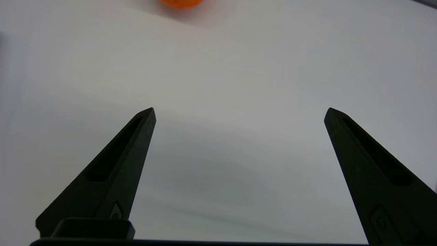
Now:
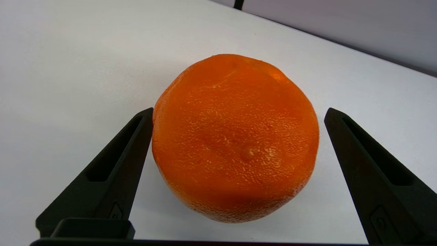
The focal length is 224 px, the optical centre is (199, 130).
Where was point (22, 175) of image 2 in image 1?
[19, 39]
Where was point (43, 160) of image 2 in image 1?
[33, 31]
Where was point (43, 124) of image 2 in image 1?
[32, 12]
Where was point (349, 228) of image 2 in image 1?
[244, 87]
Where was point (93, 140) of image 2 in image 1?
[65, 22]
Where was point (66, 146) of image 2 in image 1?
[48, 25]
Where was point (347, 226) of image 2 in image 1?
[242, 85]
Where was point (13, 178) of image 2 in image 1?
[14, 41]
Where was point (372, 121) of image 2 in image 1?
[255, 19]
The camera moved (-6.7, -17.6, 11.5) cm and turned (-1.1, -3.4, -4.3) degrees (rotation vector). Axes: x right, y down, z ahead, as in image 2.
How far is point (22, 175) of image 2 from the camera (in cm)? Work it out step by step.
In image 1: (19, 39)
Lens distortion: too large to triangulate
Depth by eye ~ 16.5 cm
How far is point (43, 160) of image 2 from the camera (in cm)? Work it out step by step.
In image 1: (33, 31)
Lens distortion: too large to triangulate
Depth by eye ~ 17.0 cm
